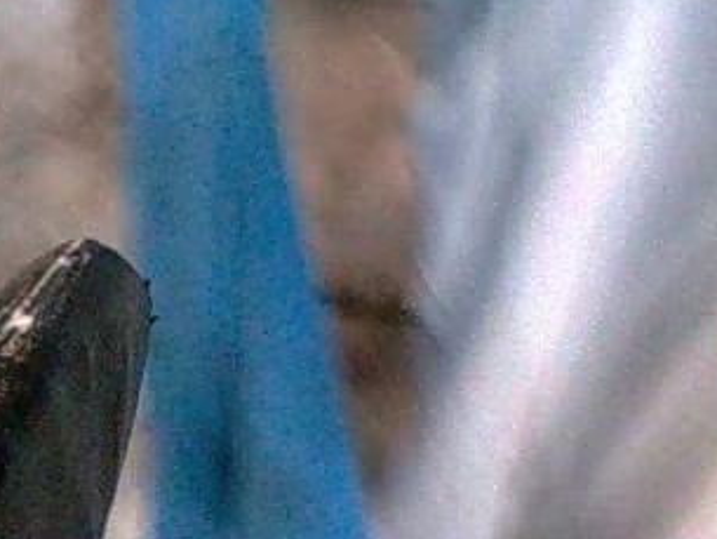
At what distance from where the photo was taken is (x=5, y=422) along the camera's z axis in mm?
68

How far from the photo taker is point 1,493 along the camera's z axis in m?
0.065

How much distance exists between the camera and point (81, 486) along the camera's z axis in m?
0.081

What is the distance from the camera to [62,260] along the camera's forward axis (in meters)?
0.091

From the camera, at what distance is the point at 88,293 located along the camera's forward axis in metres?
0.086
